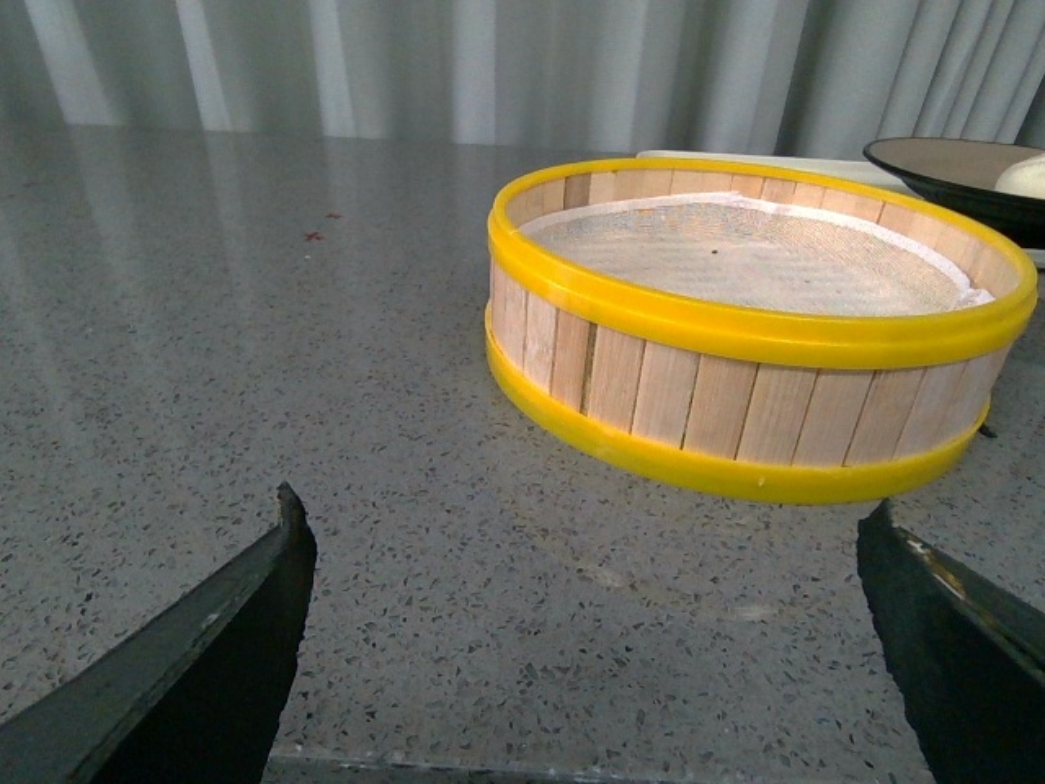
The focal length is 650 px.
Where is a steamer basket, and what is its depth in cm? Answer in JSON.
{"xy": [706, 396], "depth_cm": 20.6}
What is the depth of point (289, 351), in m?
0.30
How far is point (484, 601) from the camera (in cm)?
17.9
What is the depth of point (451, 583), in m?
0.18
